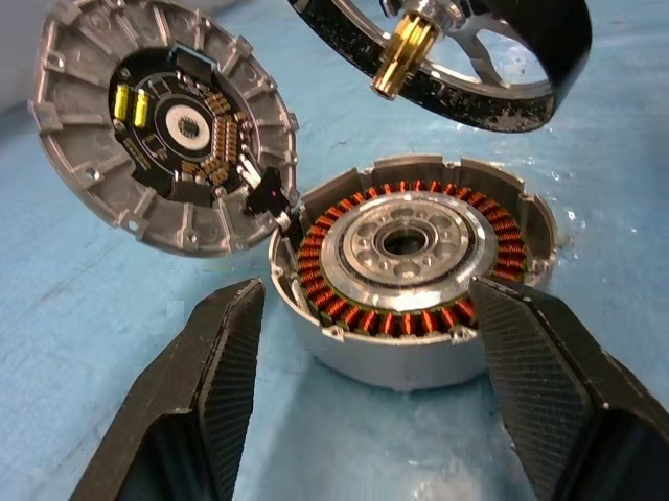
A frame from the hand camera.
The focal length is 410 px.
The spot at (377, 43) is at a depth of 11.8cm.
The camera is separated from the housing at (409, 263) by 13.5cm.
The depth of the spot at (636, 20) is 30.4cm.
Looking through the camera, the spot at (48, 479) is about 13.6cm away.
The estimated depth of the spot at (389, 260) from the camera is 13.7cm.
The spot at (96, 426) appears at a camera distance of 14.7cm.
